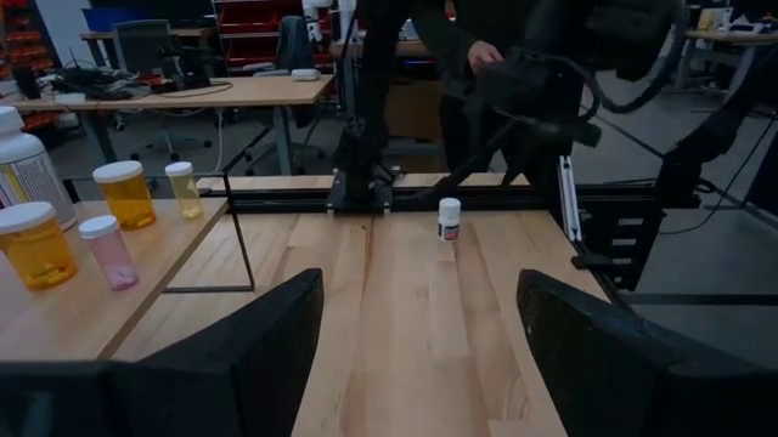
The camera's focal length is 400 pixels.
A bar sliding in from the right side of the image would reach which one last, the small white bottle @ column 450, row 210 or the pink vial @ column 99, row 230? the pink vial
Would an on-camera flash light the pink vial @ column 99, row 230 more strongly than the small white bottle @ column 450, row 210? yes
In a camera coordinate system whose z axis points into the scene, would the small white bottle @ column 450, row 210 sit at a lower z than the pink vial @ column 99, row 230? no
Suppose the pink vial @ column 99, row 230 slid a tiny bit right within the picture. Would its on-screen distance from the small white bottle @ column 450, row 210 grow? no
